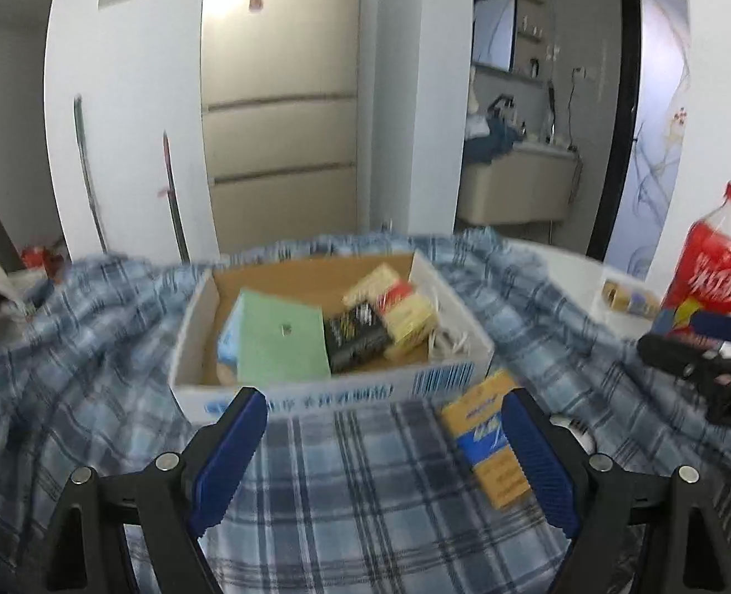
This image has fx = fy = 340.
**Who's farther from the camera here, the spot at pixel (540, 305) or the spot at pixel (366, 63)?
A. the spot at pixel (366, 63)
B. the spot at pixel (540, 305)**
A

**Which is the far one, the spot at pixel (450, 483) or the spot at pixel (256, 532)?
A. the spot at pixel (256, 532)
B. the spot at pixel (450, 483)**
B

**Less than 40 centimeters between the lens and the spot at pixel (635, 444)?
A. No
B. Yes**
B

